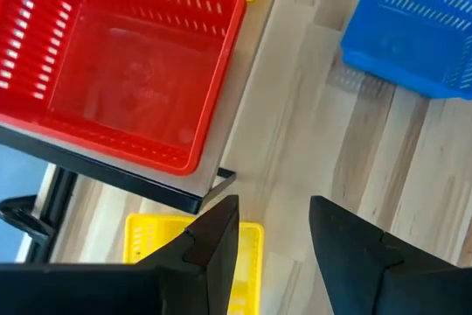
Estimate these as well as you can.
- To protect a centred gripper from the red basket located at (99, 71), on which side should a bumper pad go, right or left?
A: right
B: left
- B
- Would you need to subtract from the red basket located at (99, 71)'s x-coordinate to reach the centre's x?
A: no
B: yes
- A
